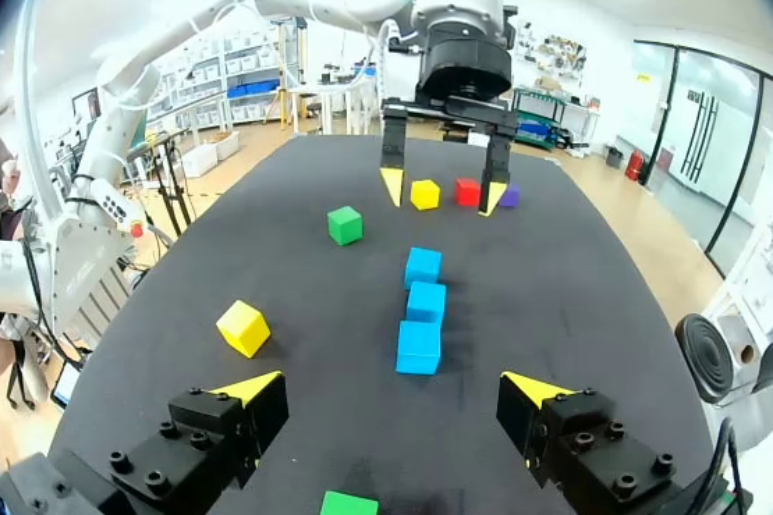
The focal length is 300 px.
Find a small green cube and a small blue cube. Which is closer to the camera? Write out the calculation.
Small green cube: at (346, 222), depth: about 31.9 cm
Small blue cube: at (426, 304), depth: about 23.8 cm
Comparison: 23.8 < 31.9
Answer: small blue cube
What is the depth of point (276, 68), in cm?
331.6
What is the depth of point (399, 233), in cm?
36.0
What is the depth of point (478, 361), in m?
0.232
